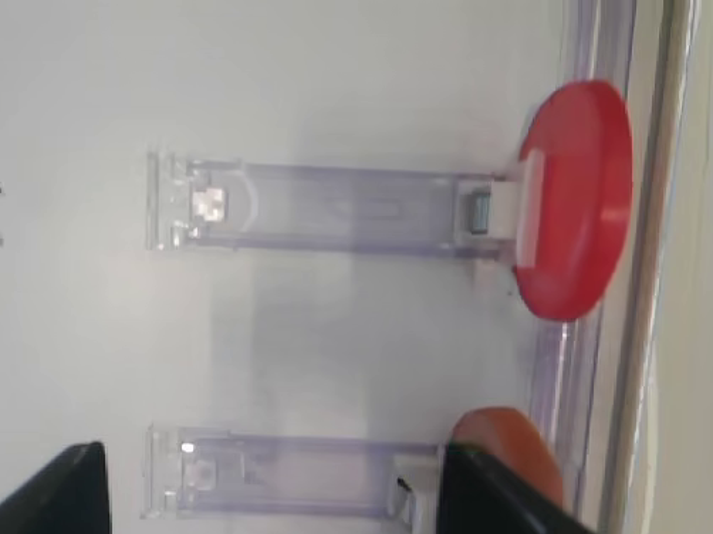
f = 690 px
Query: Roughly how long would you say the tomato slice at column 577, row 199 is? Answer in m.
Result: About 0.079 metres.
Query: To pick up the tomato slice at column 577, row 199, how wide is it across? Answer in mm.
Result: About 39 millimetres.
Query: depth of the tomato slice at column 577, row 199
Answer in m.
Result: About 0.226 metres.
